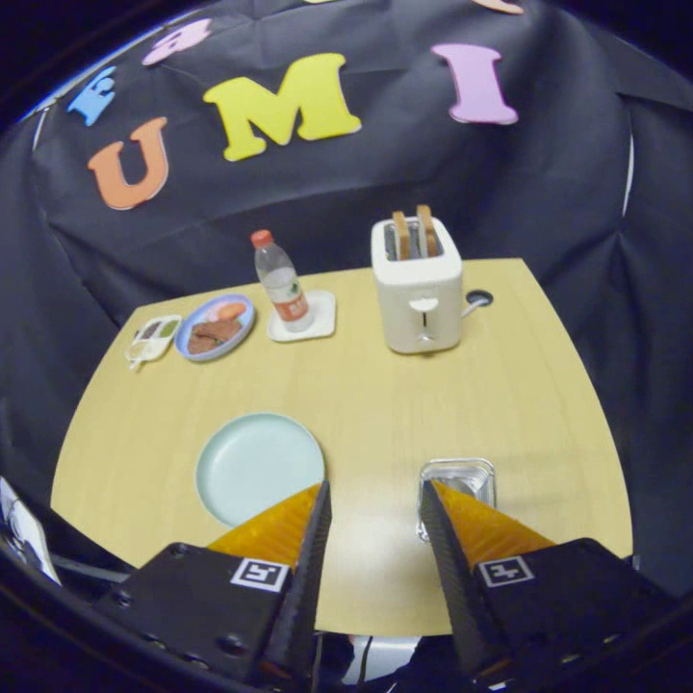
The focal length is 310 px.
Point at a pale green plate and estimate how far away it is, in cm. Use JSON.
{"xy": [258, 465], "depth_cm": 39.8}
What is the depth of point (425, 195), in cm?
65.4
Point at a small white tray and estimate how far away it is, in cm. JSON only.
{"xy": [154, 340], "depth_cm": 61.1}
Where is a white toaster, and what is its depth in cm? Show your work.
Position in the image: (418, 289)
Edge pixels: (376, 288), (462, 273)
Size in pixels = √((462 − 376)² + (288 − 273)²) = 87 px
True size ≈ 11.5 cm
Distance = focal length × true size / size in pixels = 310 × 11.5 / 87 = 41.0 cm
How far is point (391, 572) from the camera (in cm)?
27.3
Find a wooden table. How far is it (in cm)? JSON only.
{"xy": [369, 385], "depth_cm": 48.0}
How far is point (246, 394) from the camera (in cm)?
49.8
